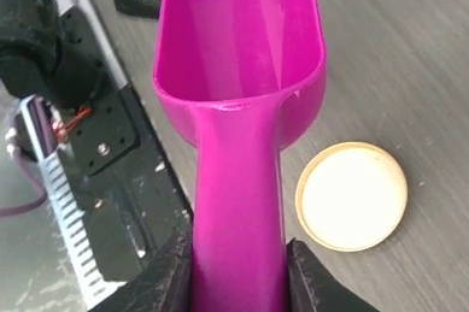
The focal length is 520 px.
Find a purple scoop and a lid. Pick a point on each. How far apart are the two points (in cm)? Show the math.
Purple scoop: pixel (239, 80), depth ≈ 20.5 cm
Lid: pixel (353, 186), depth ≈ 40.7 cm
Offset across the image ≈ 9.4 cm
Depth offset = 40.7 - 20.5 = 20.2 cm
Straight-line distance = √(offset across the image² + depth offset²) = √(9.4² + 20.2²) = 22.3 cm
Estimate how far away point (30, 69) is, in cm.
44.1
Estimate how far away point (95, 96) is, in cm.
53.0
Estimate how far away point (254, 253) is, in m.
0.121
